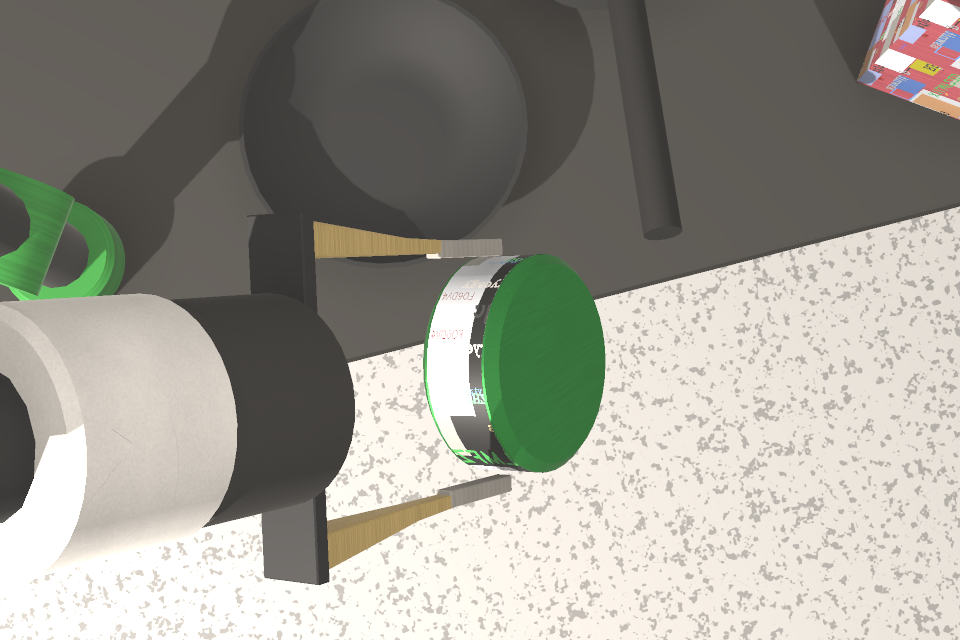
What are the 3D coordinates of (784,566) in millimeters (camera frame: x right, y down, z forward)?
(344, 279, 1629)

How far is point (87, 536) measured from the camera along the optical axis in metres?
0.360

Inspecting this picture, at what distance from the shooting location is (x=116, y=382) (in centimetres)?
36.2

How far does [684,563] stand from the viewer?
1.629 metres

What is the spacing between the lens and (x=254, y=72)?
35.13 inches

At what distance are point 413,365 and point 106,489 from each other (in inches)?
51.01

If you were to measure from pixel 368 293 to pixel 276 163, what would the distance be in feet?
0.328

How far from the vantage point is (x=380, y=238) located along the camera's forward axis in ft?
1.608

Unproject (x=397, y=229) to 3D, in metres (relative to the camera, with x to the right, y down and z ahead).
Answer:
(-0.052, -0.057, 0.908)

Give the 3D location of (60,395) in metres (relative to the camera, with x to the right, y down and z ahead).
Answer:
(-0.102, 0.018, 0.350)

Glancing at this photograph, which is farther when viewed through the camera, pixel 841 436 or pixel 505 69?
pixel 841 436

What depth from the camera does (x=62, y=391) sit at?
13.80 inches

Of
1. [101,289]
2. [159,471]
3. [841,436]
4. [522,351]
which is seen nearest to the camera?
[159,471]

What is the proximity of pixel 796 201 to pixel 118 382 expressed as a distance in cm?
63.8

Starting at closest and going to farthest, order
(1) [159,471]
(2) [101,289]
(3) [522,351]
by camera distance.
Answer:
(1) [159,471] → (3) [522,351] → (2) [101,289]

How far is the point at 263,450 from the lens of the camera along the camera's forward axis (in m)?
0.405

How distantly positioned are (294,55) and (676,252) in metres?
0.272

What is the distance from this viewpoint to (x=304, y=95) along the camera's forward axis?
0.919 m

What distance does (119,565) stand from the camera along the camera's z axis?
1628 mm

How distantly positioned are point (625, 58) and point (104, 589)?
41.34 inches

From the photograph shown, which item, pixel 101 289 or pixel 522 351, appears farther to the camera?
pixel 101 289

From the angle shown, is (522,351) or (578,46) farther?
(578,46)

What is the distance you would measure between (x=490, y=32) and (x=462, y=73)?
36 mm
